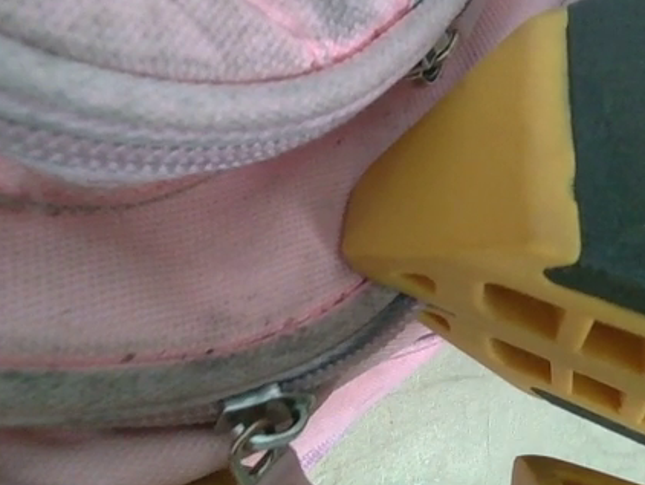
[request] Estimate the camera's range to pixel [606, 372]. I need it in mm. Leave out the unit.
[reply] 69
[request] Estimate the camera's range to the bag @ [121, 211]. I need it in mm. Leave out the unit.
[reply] 75
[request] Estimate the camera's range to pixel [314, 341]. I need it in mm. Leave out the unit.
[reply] 84
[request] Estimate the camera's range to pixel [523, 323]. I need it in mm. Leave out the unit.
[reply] 71
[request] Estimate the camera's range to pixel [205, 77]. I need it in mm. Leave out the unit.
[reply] 65
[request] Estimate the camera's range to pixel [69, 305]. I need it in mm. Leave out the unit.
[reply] 69
